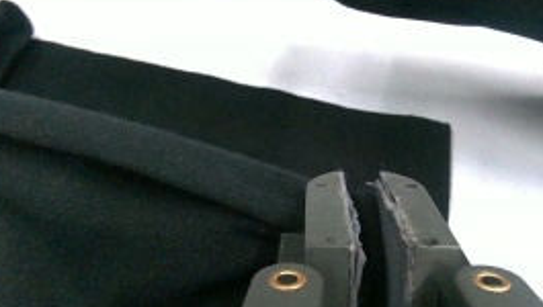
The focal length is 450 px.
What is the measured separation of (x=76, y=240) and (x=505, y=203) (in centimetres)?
15.9

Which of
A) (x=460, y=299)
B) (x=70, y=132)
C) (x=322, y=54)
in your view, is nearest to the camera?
(x=460, y=299)

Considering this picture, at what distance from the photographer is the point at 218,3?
26.9cm

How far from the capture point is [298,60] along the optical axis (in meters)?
0.237

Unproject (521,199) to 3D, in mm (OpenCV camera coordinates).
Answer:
(106, 19, 177)

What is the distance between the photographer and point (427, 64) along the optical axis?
23.5 cm

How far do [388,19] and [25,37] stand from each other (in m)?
0.192

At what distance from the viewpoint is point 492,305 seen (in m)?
0.060

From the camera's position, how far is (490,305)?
60 mm

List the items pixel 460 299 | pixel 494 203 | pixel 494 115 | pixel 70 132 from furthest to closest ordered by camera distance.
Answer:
1. pixel 494 115
2. pixel 494 203
3. pixel 70 132
4. pixel 460 299

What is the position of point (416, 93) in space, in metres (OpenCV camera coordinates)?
(0.074, -0.031, 0.220)

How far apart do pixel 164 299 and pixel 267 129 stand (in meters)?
0.101

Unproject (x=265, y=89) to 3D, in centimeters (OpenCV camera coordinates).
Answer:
(-0.2, -3.0, 21.6)

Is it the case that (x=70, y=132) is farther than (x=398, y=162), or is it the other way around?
(x=398, y=162)

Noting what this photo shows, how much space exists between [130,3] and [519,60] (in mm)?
222

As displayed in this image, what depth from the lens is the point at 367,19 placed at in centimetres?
26.1

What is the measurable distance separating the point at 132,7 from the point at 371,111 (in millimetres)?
151

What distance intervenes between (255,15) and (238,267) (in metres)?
0.181

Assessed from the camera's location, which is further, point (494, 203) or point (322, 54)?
point (322, 54)

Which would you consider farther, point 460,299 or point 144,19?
point 144,19

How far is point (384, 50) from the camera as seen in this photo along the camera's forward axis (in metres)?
0.243

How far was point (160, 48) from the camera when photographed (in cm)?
24.3

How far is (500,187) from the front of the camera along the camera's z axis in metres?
0.182
